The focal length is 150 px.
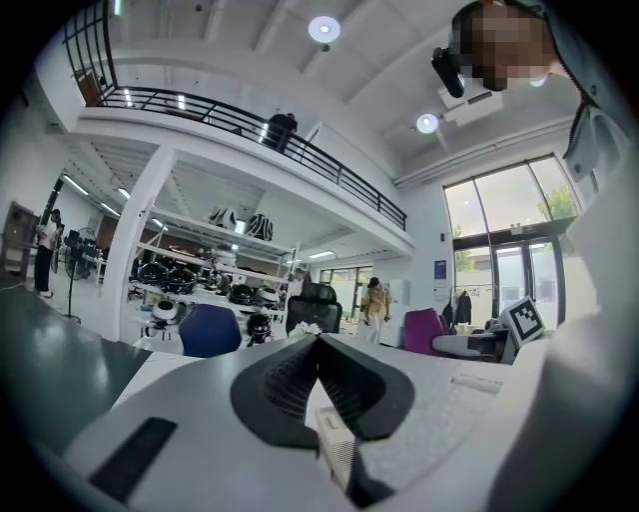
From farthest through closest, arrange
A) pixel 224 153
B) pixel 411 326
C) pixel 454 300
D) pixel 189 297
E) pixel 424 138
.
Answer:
pixel 424 138, pixel 454 300, pixel 224 153, pixel 189 297, pixel 411 326

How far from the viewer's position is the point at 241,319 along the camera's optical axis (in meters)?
2.079

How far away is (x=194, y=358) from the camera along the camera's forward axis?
1.274ft

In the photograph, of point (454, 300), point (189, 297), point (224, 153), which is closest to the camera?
point (189, 297)

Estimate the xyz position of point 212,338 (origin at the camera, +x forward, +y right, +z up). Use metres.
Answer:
(0.839, -0.720, -0.552)

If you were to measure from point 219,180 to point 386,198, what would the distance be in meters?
3.748

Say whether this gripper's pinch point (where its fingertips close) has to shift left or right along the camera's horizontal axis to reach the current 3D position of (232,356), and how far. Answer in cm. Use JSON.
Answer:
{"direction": "left", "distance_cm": 5.6}

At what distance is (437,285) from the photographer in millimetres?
2947

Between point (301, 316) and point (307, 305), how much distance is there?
0.104 m

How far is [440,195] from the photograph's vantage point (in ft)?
10.808

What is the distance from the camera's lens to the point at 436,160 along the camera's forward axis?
331.9 cm

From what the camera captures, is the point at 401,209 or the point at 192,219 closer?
the point at 192,219

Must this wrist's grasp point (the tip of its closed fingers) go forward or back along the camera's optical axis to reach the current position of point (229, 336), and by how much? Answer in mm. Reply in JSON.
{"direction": "forward", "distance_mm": 800}

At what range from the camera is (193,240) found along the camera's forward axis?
4957 mm

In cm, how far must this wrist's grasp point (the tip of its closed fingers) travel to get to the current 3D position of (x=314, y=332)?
44.1

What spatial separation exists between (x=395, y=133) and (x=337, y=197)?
3552 mm

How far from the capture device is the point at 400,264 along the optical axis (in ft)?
12.719

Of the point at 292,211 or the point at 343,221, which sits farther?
the point at 292,211

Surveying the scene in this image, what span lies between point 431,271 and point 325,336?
161.88 inches

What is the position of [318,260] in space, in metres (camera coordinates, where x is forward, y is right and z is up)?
(5.846, 0.017, -0.102)

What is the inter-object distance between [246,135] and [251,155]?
845 mm

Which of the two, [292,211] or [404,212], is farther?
[404,212]

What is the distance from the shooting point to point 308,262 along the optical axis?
5963 millimetres

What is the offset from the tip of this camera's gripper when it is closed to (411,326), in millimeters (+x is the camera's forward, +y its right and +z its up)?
(125, 163, -71)

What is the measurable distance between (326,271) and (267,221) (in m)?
4.436

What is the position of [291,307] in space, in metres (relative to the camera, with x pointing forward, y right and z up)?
(1.180, -0.214, -0.402)

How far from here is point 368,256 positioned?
15.754ft
